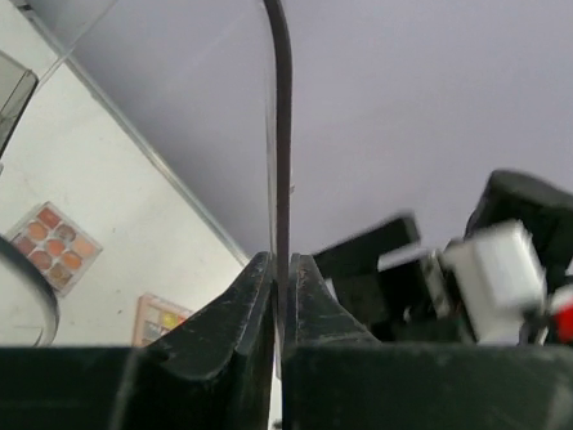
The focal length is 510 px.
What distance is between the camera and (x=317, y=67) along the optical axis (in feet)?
1.966

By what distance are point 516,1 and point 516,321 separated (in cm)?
39.0

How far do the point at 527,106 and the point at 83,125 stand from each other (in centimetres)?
50.3

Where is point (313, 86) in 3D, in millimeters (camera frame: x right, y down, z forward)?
(33, -156, 612)

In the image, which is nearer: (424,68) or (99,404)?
(99,404)

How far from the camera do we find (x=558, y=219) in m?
0.298

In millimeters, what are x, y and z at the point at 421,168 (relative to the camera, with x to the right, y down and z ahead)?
(168, -59, 624)

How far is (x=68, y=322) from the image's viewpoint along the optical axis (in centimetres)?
45.7

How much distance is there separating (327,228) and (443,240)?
0.156m

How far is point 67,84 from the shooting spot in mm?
598

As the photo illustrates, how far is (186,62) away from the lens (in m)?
0.640

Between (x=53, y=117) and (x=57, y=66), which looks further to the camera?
(x=57, y=66)

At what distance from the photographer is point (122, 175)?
0.595 metres

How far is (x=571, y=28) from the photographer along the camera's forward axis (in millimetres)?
502

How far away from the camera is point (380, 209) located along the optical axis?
2.186ft

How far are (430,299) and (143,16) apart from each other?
0.512 m

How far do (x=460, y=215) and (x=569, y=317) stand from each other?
1.241 feet

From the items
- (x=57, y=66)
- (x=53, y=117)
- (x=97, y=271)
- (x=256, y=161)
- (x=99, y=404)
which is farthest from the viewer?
(x=256, y=161)

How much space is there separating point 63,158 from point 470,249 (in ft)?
1.434

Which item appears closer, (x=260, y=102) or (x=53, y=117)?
(x=53, y=117)

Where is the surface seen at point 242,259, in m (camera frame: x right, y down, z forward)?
(-0.060, 0.062, 0.709)

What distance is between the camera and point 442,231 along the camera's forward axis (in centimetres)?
65.7

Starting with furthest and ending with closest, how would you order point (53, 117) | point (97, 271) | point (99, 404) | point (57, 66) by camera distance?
1. point (57, 66)
2. point (53, 117)
3. point (97, 271)
4. point (99, 404)
